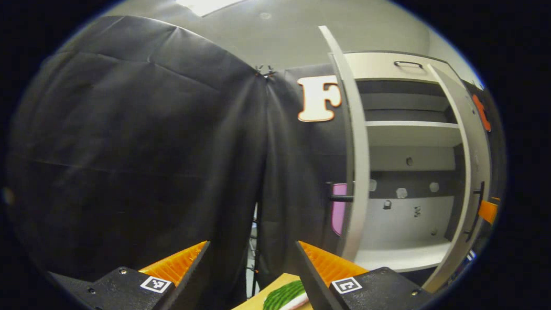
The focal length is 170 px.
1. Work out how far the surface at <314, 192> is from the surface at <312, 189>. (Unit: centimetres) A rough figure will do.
2 cm
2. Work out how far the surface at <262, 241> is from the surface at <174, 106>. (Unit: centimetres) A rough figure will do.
82 cm
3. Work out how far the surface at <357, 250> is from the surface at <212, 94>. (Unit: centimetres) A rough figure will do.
65 cm
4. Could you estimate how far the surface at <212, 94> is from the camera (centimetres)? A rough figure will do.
56 cm or so.
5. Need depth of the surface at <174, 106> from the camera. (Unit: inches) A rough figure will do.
I'd estimate 17 in.
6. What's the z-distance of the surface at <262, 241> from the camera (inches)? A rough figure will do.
31 in.
